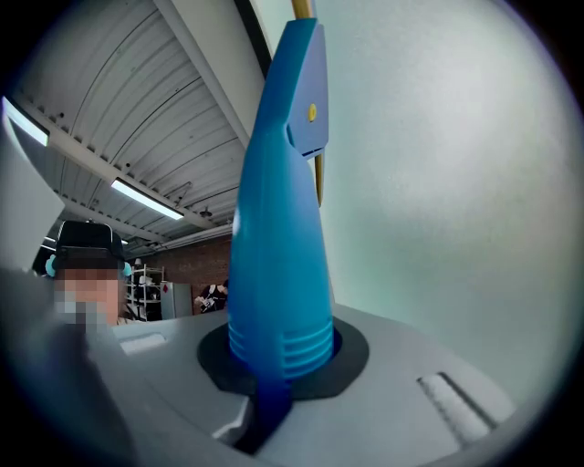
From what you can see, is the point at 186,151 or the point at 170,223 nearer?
the point at 186,151

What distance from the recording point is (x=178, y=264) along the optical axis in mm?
2945

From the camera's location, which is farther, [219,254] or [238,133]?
[219,254]

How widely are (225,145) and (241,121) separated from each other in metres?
0.555

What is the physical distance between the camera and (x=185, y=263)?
2.925 meters

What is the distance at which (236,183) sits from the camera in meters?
2.007

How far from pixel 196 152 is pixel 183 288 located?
2.751 metres

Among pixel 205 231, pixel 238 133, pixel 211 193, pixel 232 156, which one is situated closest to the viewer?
pixel 238 133

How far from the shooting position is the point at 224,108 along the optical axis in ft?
2.794

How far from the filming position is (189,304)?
8.111 ft

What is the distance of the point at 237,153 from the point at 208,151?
0.348 metres

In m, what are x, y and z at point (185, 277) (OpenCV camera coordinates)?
(-2.467, 1.212, 2.798)

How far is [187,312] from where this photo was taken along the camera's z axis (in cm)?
234.5

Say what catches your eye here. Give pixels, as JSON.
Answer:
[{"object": "blue squeegee", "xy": [278, 227]}]

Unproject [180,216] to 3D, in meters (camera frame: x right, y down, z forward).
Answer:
(-1.718, -0.171, 1.887)

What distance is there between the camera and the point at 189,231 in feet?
9.827

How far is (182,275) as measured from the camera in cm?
282.4

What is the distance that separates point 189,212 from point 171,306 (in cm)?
194.2
